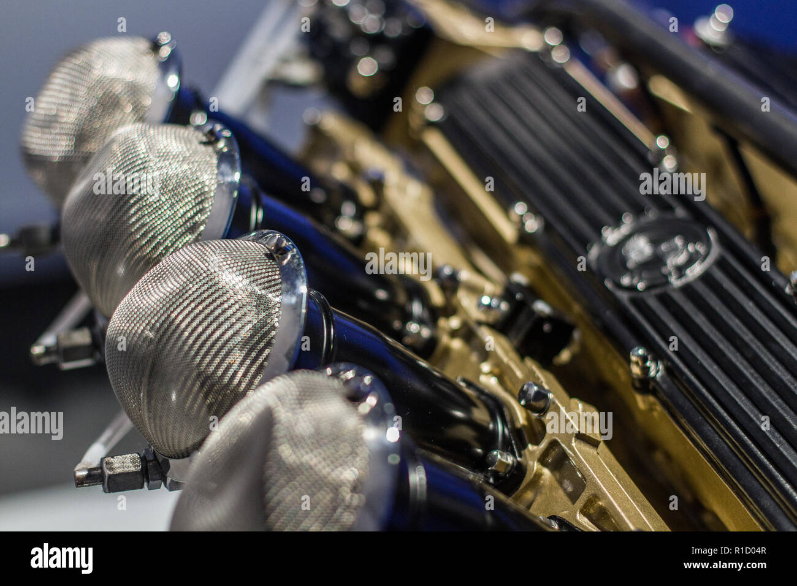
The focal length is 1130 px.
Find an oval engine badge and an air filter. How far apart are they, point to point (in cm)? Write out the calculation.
Oval engine badge: at (655, 252), depth ~ 60.7 cm
Air filter: at (292, 461), depth ~ 41.2 cm
Difference in the image plane ~ 19.5 cm
Depth difference = 60.7 - 41.2 = 19.5 cm
Straight-line distance = sqrt(difference in the image plane**2 + depth difference**2) = sqrt(19.5**2 + 19.5**2) = 27.6 cm
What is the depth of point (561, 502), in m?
0.519
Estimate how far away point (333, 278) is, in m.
0.583
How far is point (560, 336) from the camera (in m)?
0.591
